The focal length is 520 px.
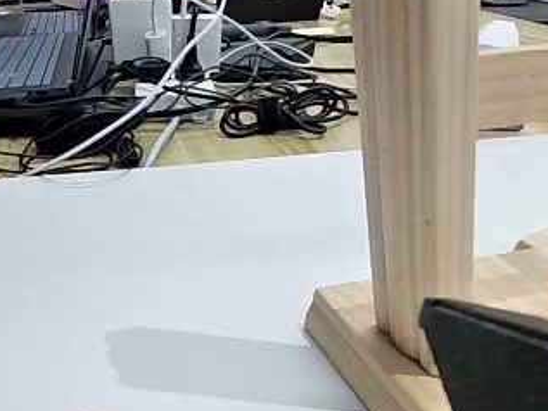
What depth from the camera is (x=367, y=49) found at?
193 millimetres

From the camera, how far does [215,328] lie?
10.77 inches

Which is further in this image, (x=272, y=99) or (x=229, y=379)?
(x=272, y=99)

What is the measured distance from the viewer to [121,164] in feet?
1.568

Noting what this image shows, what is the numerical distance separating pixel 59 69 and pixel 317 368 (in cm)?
50.8

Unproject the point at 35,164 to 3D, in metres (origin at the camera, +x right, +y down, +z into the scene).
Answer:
(-0.219, -0.040, 0.467)

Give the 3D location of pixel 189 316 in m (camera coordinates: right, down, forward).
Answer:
(-0.046, 0.061, 0.281)

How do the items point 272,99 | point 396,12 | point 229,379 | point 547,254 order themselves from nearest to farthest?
1. point 396,12
2. point 229,379
3. point 547,254
4. point 272,99

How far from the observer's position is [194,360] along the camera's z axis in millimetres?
250

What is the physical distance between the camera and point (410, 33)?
0.585 ft

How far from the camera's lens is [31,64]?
2.103ft

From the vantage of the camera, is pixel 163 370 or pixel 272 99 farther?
pixel 272 99

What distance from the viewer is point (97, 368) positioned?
0.237 m

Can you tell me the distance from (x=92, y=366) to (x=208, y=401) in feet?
0.202

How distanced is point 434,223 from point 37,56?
2.086ft

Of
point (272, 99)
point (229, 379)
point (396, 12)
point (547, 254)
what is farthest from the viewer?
point (272, 99)

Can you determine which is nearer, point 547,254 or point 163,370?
point 163,370

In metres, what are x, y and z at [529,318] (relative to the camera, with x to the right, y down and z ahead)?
(0.036, 0.017, 0.081)

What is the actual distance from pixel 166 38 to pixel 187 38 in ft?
0.081

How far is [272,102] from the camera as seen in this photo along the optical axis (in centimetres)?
56.8

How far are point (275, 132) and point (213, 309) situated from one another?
0.319m

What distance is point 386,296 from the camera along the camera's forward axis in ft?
0.763
